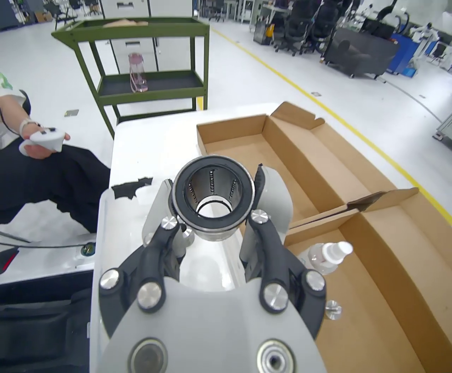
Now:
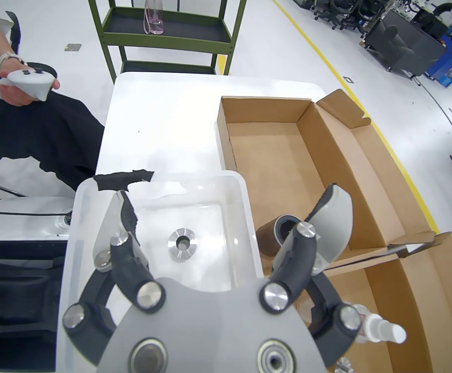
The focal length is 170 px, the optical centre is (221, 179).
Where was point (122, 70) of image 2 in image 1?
[117, 123]
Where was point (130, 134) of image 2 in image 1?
[131, 165]
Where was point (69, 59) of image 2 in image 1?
[69, 122]
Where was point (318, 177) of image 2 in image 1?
[286, 169]
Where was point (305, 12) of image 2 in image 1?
[267, 48]
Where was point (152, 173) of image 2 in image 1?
[151, 179]
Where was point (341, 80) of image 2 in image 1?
[309, 96]
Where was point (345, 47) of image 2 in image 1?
[307, 68]
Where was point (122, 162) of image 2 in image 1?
hidden
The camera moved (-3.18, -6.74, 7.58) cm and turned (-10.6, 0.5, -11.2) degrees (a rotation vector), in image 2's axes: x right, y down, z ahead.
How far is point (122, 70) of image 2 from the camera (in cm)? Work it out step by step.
In image 1: (117, 123)
Lens distortion: small
With the camera's turn undone = (117, 123) rotated by (10.6, -0.5, 11.2) degrees = (122, 63)
Shift in y = 63 - 70 = -7 px, too small to triangulate
Depth by eye ≈ 106.0 cm
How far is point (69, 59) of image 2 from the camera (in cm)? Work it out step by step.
In image 1: (69, 122)
Lens distortion: too large to triangulate
Depth by eye ≈ 123.2 cm
